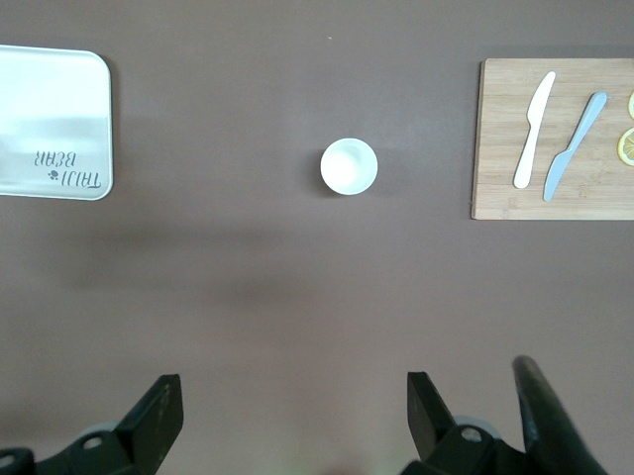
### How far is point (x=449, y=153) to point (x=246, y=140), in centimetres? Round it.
32 centimetres.

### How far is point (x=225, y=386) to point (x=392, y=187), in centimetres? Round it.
44 centimetres.

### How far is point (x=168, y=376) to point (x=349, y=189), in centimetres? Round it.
41 centimetres.

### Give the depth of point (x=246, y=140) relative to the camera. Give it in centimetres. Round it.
59 centimetres.

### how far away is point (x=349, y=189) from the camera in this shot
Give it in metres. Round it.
0.53 metres.

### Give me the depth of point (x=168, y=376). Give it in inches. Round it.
6 inches.

